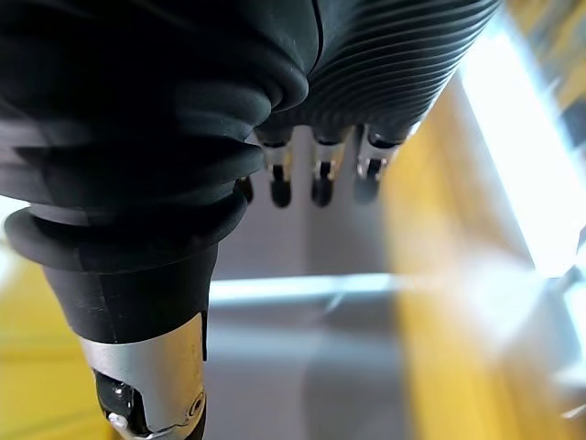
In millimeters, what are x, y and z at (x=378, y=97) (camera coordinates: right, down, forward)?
(28, -40, 83)

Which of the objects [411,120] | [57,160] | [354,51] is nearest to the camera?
[57,160]

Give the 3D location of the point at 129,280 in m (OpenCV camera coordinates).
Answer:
(-0.036, 0.011, 0.063)

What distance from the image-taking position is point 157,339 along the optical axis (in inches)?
2.96

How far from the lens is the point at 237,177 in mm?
66

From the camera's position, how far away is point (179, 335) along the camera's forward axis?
0.079 meters

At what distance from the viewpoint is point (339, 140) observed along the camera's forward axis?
130 mm

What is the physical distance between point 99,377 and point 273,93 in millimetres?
91

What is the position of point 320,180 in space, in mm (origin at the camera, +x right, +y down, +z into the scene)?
(22, -33, 175)

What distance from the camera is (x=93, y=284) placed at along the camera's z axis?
62mm

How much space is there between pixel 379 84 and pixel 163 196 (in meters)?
0.065

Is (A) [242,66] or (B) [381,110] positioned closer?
(A) [242,66]

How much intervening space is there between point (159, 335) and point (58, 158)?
0.165ft

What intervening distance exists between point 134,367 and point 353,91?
0.329 feet

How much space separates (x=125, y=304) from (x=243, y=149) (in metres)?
0.046

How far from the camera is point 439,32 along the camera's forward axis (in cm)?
6.3

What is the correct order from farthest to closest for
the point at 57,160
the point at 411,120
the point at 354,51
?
1. the point at 411,120
2. the point at 354,51
3. the point at 57,160

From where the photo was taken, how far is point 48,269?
0.061 meters

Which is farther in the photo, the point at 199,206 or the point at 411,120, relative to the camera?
the point at 411,120

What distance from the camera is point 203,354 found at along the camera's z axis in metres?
0.105

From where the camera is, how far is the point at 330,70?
72 millimetres

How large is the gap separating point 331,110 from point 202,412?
4.79 inches

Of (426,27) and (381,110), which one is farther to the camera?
(381,110)
